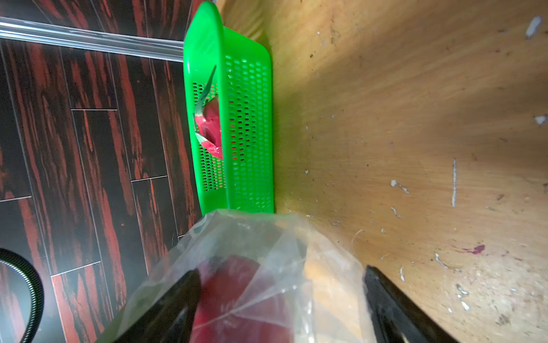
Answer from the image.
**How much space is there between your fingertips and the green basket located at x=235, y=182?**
7.7 in

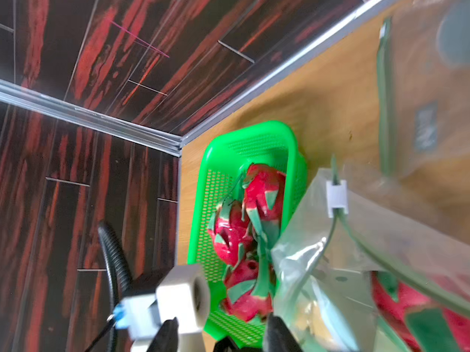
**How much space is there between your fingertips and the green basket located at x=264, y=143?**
17.0 in

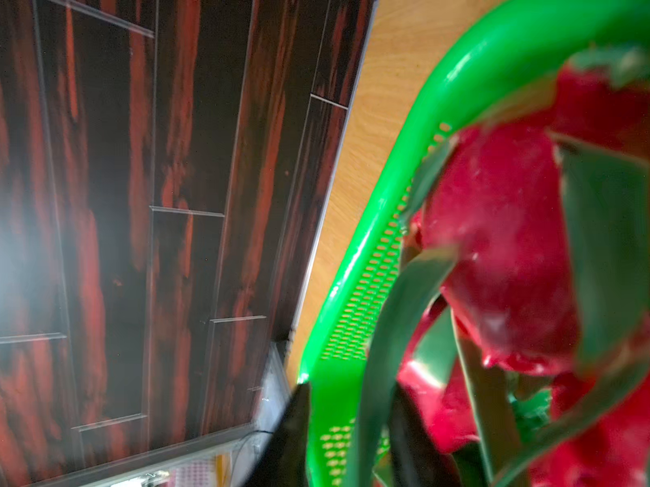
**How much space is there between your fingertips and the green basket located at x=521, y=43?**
6.6 in

